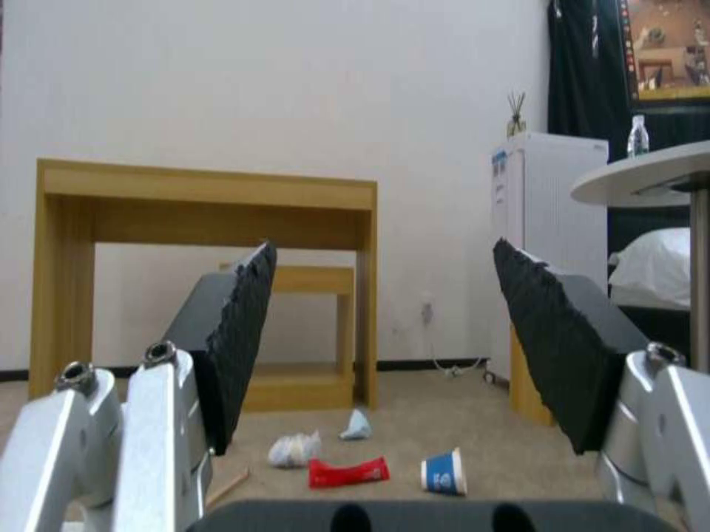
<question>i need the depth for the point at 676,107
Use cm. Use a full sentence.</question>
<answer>The depth of the point at 676,107 is 97.4 cm.</answer>
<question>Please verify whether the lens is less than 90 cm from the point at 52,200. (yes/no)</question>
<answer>No.</answer>
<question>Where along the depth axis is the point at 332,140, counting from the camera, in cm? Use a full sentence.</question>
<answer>In camera coordinates, the point at 332,140 has a depth of 220.6 cm.</answer>
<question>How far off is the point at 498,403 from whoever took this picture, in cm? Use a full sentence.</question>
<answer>The z-distance from the camera to the point at 498,403 is 169.6 cm.</answer>
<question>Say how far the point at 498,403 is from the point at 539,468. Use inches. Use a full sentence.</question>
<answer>A straight line from the point at 498,403 to the point at 539,468 would be 23.7 in long.</answer>
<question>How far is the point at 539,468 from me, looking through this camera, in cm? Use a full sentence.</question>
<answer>From where the picture was taken, the point at 539,468 is about 110.5 cm away.</answer>
